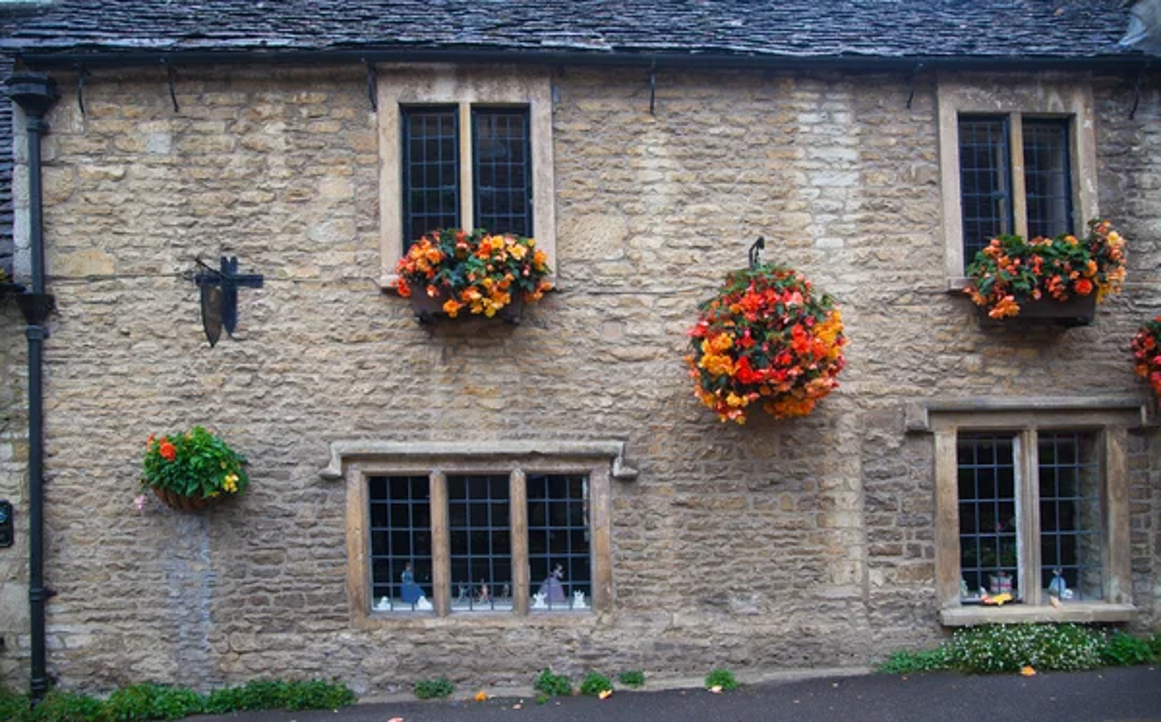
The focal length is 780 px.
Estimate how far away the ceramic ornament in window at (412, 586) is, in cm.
684.2
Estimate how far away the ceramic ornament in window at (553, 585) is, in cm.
684.8
